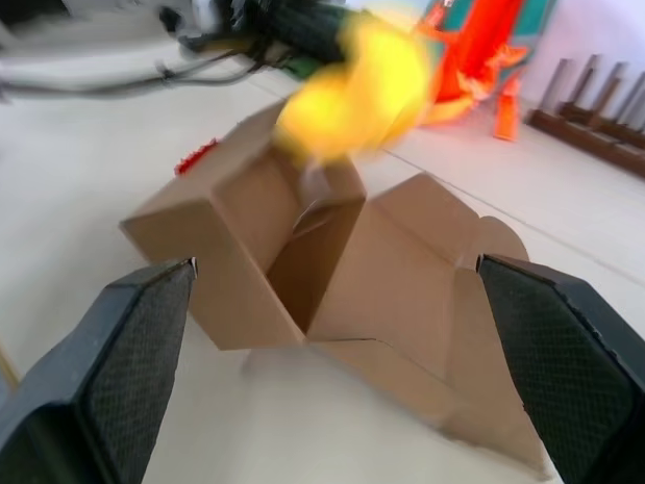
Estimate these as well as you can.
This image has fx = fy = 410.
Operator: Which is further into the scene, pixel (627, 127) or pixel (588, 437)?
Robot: Pixel (627, 127).
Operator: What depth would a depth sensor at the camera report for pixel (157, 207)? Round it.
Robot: 15 centimeters.
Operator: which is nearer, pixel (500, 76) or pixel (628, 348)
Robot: Pixel (628, 348).
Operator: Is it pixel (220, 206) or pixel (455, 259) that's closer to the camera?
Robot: Pixel (220, 206).
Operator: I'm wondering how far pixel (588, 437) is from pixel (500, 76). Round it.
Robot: 63 centimeters.
